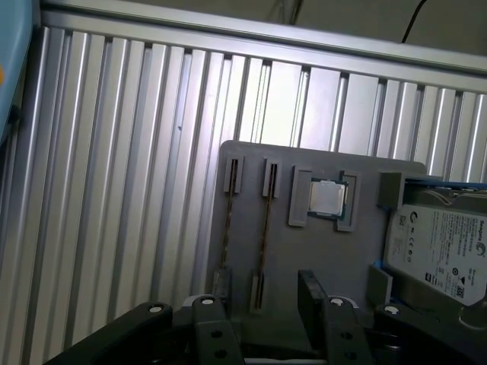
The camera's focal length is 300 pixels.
Input: Turn this picture upside down. Is the silver hard drive then on the left or right of the processor chip at x=326, y=199?
Output: left
Input: Cropping steadily from the left border, which object starts losing pixels first: the processor chip at x=326, y=199 or the silver hard drive?
Output: the processor chip
